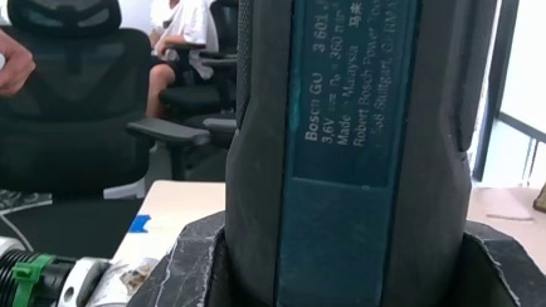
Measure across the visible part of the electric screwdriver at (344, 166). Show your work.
True span ≈ 3.4 cm
Edge pixels: (227, 160), (468, 174)
Span in the image = √((468 − 227)² + (174 − 160)²) = 241 px
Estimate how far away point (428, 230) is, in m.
0.068
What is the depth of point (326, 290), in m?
0.069
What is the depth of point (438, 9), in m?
0.060
